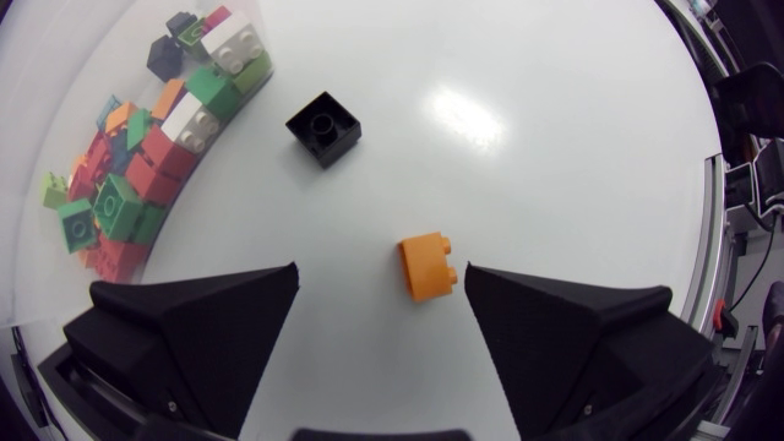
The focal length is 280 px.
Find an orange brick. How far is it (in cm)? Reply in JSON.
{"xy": [429, 266], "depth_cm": 12.8}
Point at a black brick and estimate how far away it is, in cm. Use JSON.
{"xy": [325, 128], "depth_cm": 16.4}
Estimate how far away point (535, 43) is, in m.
0.19
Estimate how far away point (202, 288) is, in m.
0.06
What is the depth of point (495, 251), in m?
0.16
